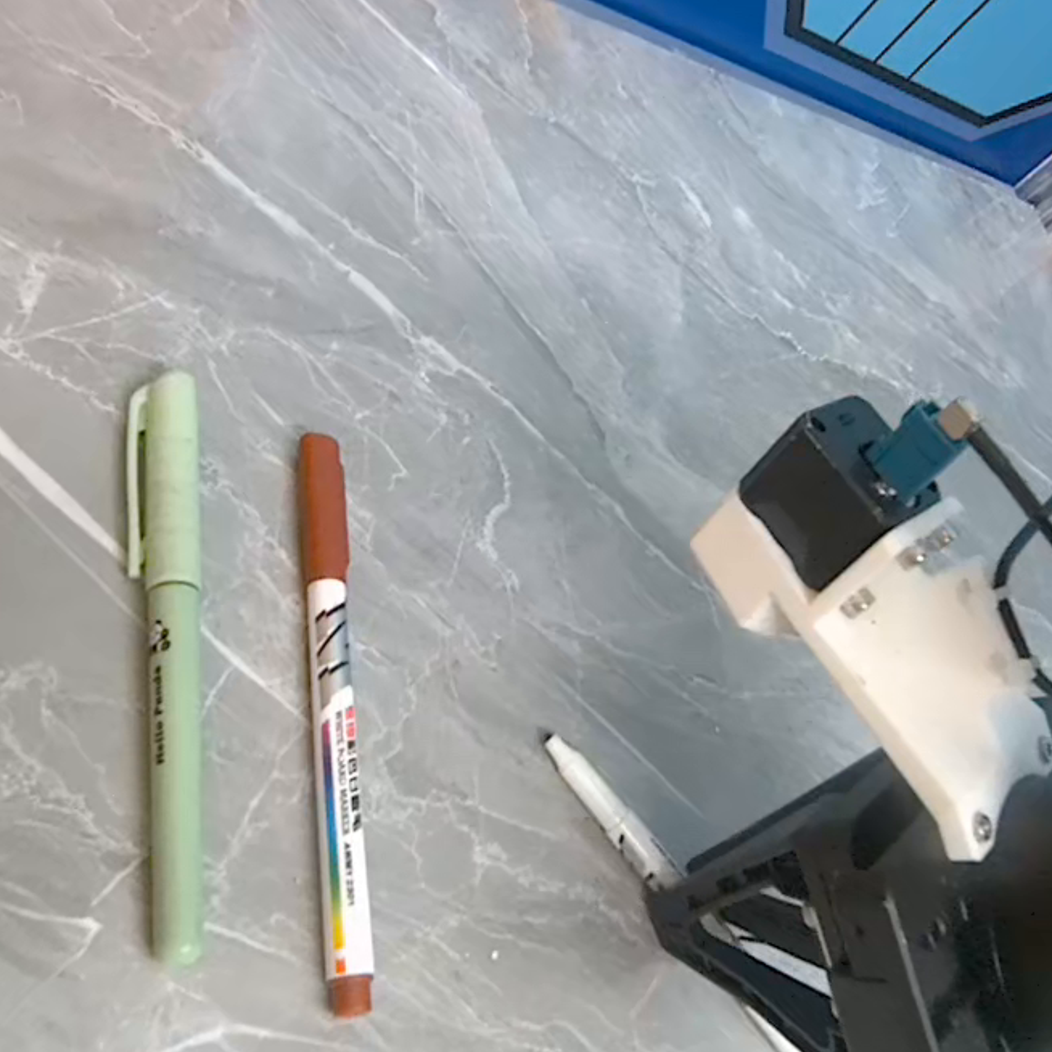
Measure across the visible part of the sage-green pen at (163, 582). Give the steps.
Real span: about 13.4 cm
Edges: (160, 375), (169, 962)
Apparent span = sqrt((169 - 160)^2 + (962 - 375)^2) = 587 px
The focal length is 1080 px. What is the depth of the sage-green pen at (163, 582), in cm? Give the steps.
Depth = focal length * real span / apparent span = 1080 * 13.4 / 587 = 24.7 cm
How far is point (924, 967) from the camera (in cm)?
21.5
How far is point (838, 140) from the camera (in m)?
0.614
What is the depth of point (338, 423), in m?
0.321
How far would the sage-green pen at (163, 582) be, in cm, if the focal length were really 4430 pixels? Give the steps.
Depth = focal length * real span / apparent span = 4430 * 13.4 / 587 = 101.1 cm
